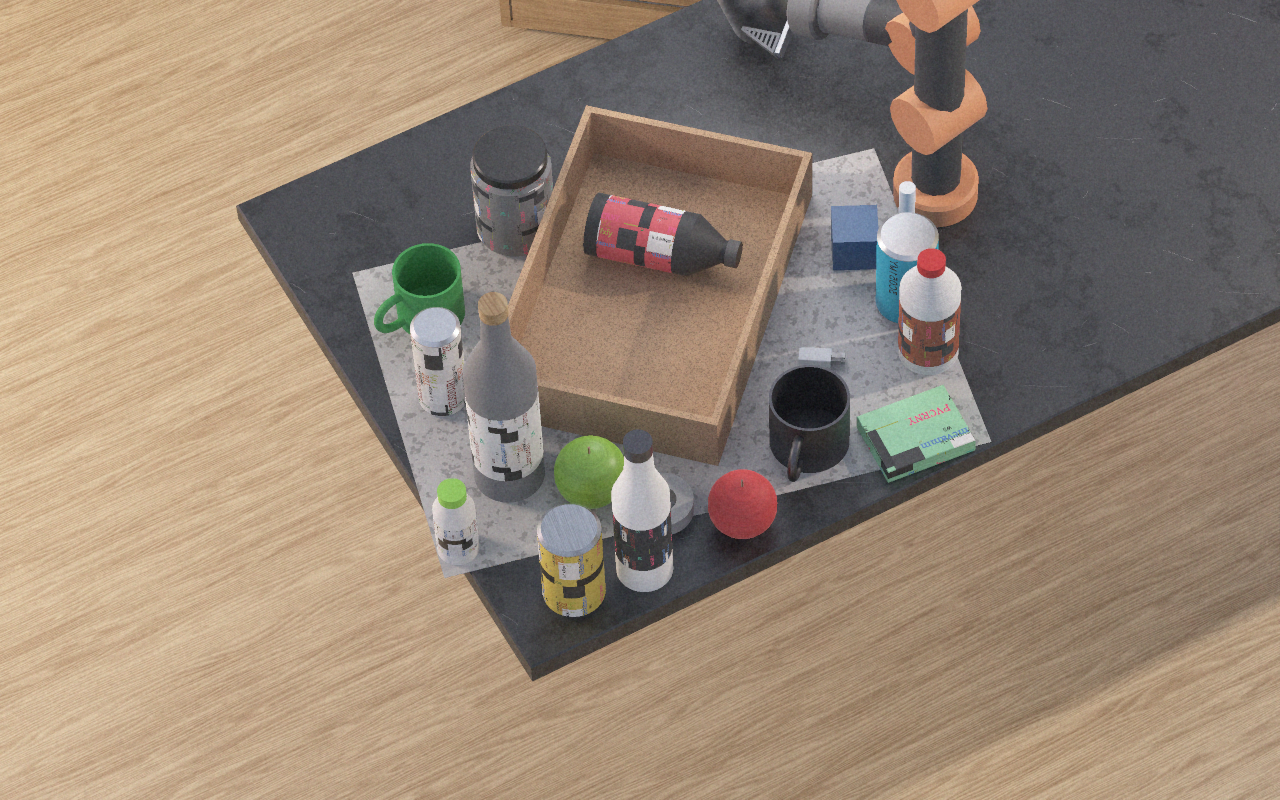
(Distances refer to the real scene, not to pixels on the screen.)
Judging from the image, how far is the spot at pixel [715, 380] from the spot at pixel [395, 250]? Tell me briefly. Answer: 0.4 m
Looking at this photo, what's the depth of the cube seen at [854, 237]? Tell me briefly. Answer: Roughly 4.7 m.
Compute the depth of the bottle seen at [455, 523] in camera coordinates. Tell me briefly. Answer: It's roughly 4.5 m from the lens.
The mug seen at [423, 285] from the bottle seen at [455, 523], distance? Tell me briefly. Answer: I'd say 0.4 m.
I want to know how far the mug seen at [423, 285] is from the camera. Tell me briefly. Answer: Approximately 4.8 m.
